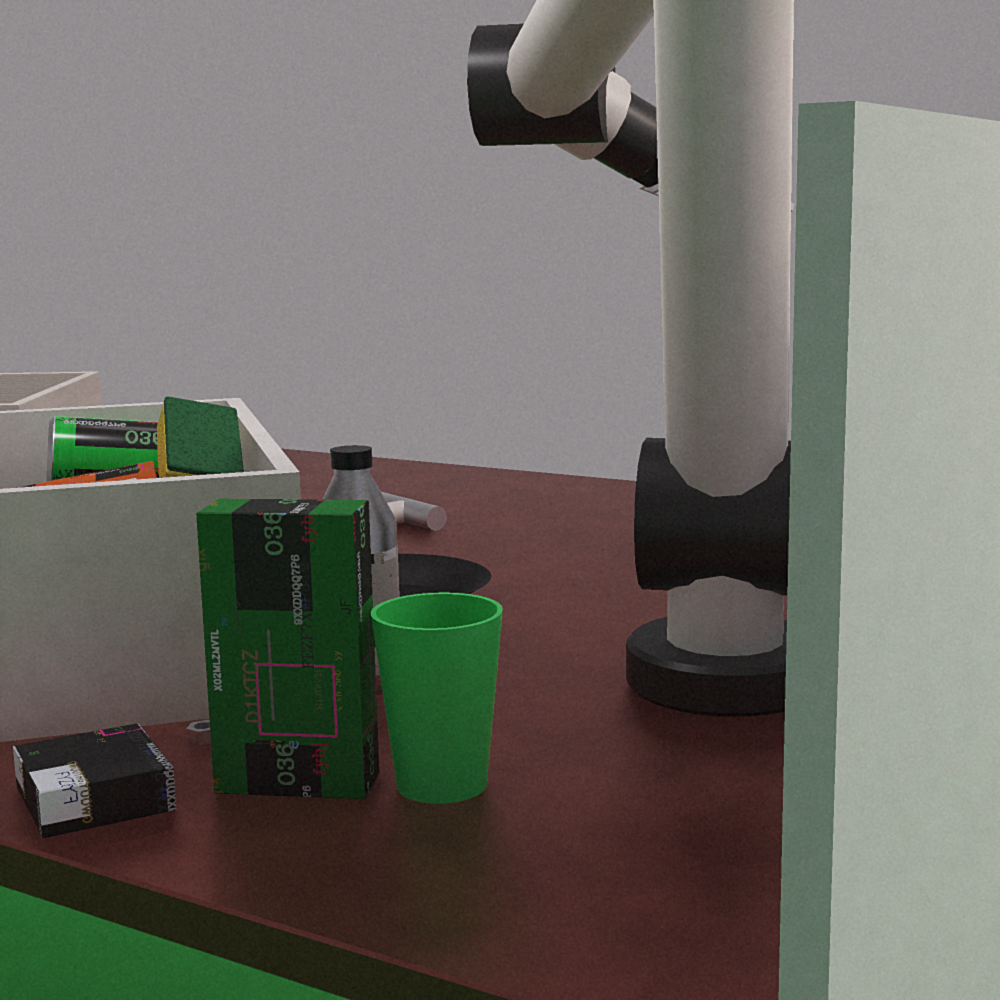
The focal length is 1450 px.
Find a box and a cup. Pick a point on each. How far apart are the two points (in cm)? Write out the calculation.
Box: pixel (93, 779), depth ≈ 83.7 cm
Cup: pixel (439, 690), depth ≈ 84.0 cm
Offset across the image ≈ 20.6 cm
Depth offset = 84.0 - 83.7 = 0.3 cm
Total distance = sqrt(offset across the image^2 + depth offset^2) = sqrt(20.6^2 + 0.3^2) = 20.6 cm
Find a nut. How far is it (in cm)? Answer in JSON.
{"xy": [199, 733], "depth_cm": 96.0}
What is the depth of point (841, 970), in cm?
57.4
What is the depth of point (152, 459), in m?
1.245
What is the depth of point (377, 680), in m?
1.051
